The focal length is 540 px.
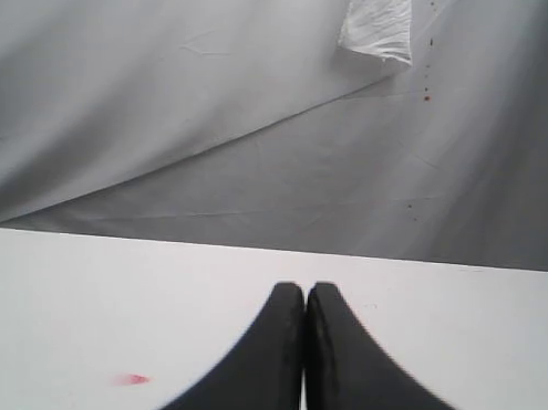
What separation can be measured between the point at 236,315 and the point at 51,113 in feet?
2.81

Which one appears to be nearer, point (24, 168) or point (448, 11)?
point (448, 11)

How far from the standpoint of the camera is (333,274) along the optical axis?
26.16 inches

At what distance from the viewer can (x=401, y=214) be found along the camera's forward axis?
4.021 ft

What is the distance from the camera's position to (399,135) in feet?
3.85

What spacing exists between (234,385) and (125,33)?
1.19 metres

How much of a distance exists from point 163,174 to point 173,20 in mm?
340

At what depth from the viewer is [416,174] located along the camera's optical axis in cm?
119.4

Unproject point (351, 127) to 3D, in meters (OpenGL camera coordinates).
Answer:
(0.169, 0.169, -1.180)

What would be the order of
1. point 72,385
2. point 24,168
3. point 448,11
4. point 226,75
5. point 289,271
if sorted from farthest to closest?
point 24,168, point 226,75, point 448,11, point 289,271, point 72,385

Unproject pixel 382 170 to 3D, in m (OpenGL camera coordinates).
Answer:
(0.241, 0.076, -1.202)

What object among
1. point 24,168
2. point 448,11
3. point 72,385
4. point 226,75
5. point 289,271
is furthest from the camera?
point 24,168

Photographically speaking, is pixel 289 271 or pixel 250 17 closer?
pixel 289 271

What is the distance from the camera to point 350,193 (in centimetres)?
122.9

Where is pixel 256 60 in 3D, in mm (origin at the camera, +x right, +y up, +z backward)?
(-37, 306, -1150)

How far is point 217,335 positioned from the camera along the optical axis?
54.0cm

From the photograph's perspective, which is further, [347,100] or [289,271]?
[347,100]

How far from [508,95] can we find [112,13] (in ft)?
2.75

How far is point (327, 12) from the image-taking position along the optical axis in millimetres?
1098

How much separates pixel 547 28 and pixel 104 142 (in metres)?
0.97

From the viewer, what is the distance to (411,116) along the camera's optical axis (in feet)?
3.80

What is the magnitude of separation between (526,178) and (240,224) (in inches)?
25.33

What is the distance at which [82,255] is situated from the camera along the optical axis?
27.86 inches
